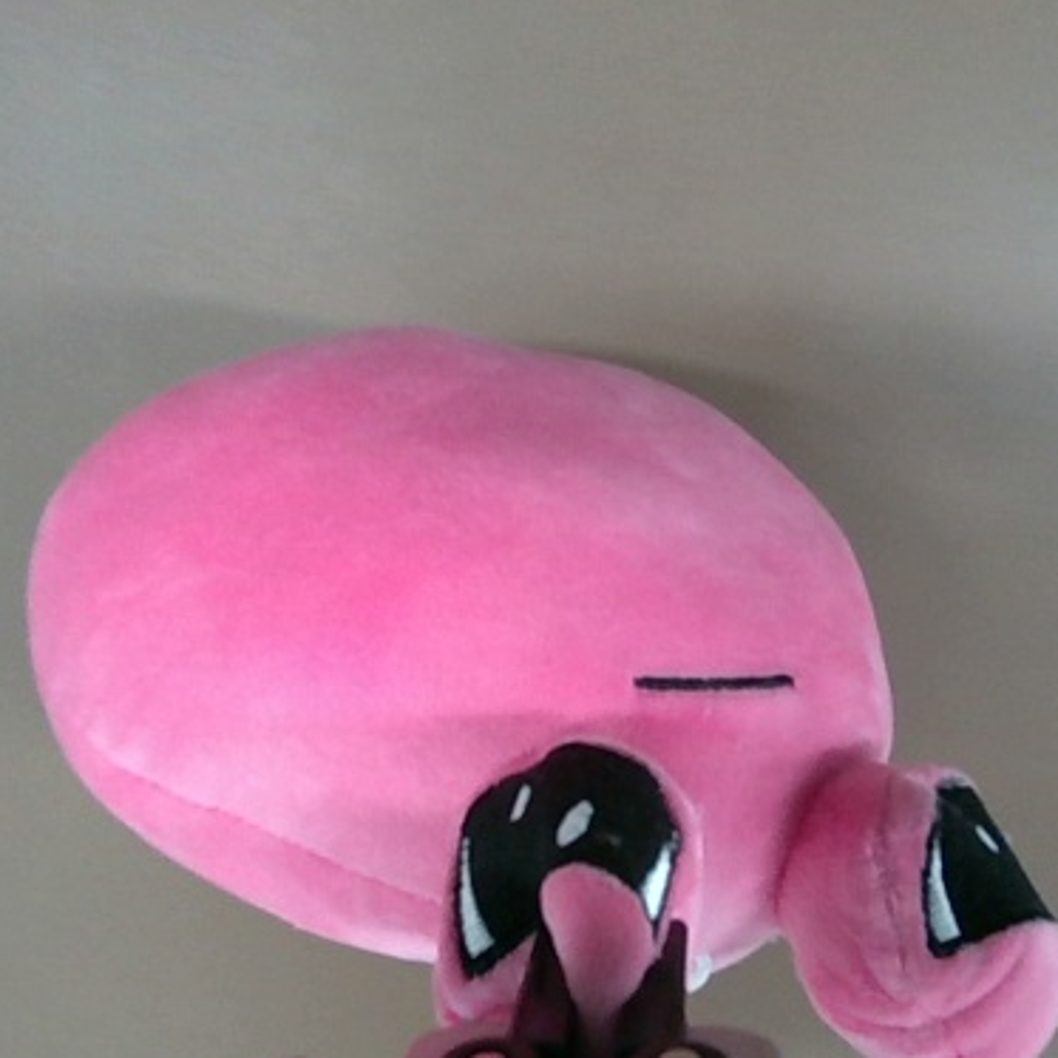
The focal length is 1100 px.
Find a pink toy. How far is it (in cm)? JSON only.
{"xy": [452, 639], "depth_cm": 19.1}
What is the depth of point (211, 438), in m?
0.217
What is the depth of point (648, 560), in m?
0.202
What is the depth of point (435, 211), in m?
0.322
